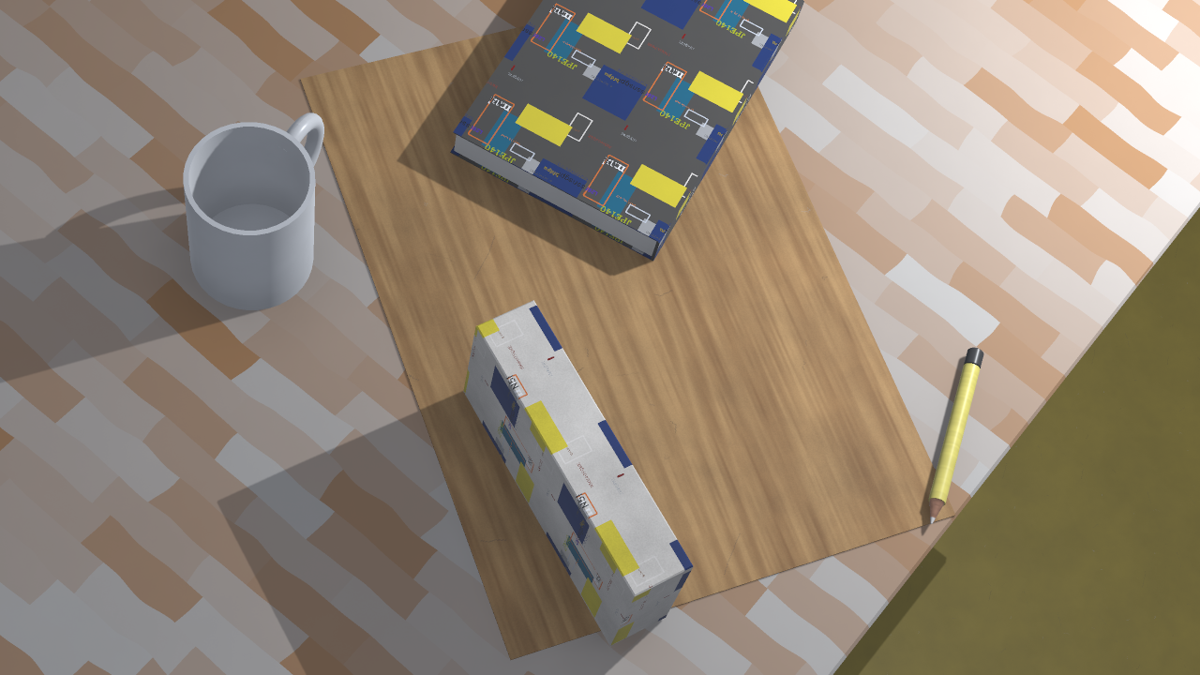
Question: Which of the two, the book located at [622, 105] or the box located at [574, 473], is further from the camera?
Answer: The book.

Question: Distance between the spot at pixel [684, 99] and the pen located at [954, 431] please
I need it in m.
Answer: 0.3 metres.

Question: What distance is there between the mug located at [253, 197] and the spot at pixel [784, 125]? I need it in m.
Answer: 0.3 metres.

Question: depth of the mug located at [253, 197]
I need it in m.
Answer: 1.2 metres.

